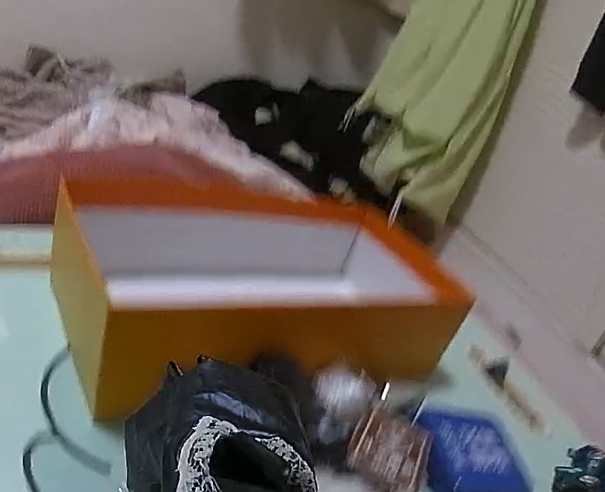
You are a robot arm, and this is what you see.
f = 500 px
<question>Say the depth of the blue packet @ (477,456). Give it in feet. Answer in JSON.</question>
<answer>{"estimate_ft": 0.8}</answer>
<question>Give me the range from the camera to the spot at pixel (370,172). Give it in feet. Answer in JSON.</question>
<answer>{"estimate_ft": 4.3}</answer>
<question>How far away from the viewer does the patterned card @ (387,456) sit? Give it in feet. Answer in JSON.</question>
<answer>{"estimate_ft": 0.7}</answer>
